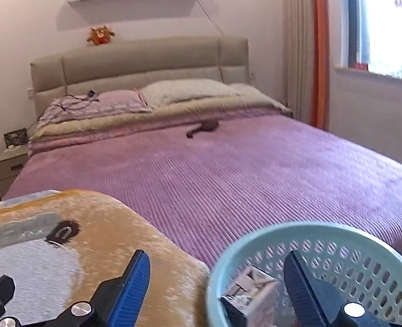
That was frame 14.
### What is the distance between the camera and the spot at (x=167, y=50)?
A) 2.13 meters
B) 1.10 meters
A)

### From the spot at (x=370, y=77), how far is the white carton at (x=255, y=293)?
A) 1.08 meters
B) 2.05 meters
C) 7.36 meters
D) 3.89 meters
B)

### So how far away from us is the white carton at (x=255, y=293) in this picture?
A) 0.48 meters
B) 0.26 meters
B)

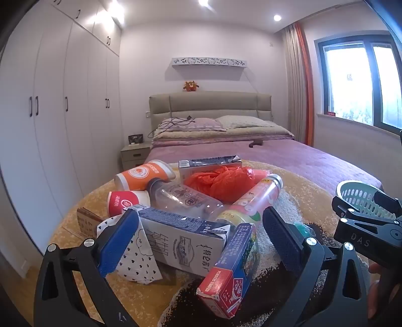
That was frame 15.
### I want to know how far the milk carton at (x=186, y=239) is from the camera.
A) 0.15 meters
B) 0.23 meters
A)

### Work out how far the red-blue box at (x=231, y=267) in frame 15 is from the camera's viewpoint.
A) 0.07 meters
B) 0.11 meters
B)

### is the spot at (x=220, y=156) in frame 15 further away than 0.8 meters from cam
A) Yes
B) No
A)

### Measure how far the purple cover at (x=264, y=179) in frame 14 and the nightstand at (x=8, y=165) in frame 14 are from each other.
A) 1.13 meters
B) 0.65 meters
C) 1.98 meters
C)

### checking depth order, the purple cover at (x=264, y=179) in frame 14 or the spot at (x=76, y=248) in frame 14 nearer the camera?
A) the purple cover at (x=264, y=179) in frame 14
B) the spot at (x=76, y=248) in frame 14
B)

